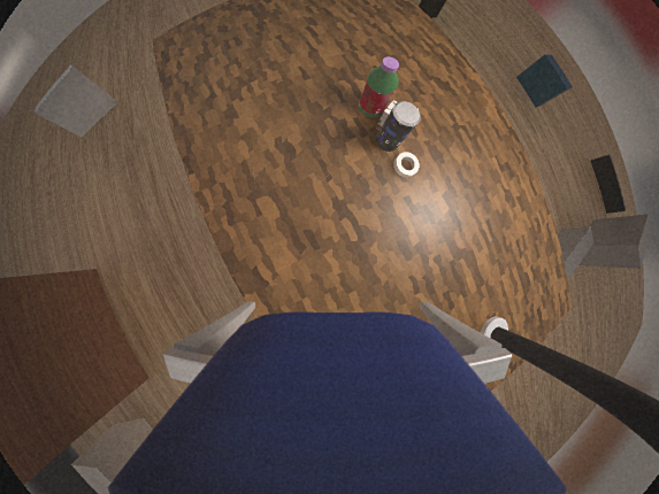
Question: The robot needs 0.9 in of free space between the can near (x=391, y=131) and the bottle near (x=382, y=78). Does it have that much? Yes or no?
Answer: yes

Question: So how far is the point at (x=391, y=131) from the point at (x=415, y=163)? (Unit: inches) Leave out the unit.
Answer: 4.3

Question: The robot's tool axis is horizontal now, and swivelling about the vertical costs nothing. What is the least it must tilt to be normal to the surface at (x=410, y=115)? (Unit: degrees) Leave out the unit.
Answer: 90

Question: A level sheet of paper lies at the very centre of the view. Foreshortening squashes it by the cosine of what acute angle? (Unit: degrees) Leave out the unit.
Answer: 4

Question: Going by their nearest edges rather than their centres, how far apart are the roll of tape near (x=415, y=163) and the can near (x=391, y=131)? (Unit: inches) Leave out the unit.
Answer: 0.6

